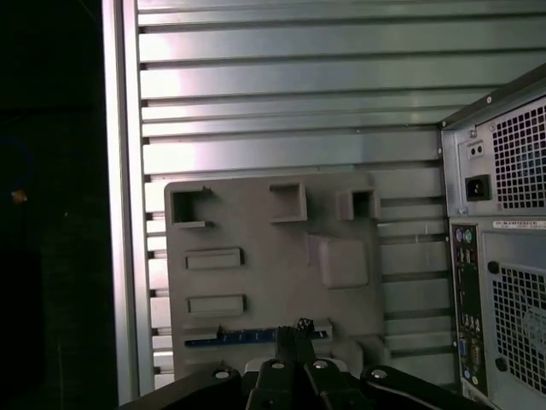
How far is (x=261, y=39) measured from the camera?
36.1 centimetres

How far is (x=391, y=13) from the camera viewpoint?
0.365m

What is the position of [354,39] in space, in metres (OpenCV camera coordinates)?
(0.089, -0.183, 0.363)

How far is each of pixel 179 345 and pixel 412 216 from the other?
0.907 feet

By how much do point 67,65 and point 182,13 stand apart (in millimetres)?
1071

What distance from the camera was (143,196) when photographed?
13.92 inches

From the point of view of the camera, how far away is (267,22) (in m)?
0.362

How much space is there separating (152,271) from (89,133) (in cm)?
101.4

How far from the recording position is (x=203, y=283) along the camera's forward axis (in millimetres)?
343

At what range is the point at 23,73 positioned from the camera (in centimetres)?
117.6

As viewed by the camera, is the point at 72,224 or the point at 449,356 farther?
the point at 72,224

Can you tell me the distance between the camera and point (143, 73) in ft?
1.173

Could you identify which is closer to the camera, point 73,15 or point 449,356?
point 449,356

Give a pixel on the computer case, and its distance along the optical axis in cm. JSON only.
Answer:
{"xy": [504, 256], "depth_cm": 27.1}

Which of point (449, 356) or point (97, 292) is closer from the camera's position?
point (449, 356)

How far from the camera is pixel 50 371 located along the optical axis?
111.9cm

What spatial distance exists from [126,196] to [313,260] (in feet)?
0.672

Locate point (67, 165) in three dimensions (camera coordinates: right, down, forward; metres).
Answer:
(-0.705, -0.153, 1.158)
